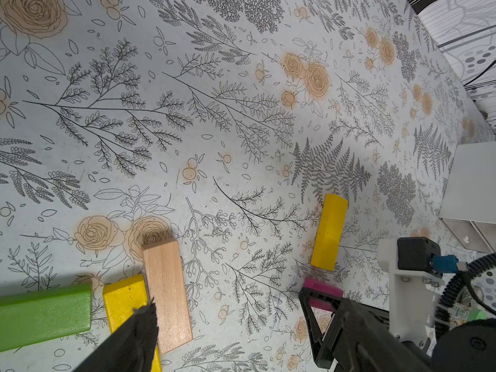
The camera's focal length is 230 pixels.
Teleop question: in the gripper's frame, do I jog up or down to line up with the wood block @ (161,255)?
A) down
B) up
A)

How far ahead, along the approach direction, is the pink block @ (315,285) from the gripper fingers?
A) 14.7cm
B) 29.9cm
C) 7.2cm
A)

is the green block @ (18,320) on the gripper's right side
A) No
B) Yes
A)

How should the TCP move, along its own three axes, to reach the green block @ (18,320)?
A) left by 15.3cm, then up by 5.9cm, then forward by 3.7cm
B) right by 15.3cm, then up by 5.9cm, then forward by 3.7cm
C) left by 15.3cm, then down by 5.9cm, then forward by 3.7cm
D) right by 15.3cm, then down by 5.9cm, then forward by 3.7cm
C)

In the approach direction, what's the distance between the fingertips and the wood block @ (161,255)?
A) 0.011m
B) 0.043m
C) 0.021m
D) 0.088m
D)

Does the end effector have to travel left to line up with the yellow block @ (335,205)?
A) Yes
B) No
B)

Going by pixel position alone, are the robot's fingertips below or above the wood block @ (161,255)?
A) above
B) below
B)

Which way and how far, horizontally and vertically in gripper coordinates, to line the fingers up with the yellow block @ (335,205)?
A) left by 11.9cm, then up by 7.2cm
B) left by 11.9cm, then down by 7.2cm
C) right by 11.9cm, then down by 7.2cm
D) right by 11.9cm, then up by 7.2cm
C)

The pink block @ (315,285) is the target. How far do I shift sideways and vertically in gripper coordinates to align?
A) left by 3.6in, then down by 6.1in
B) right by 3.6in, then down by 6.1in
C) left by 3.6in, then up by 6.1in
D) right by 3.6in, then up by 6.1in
B)

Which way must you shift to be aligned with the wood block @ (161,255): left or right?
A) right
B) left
B)

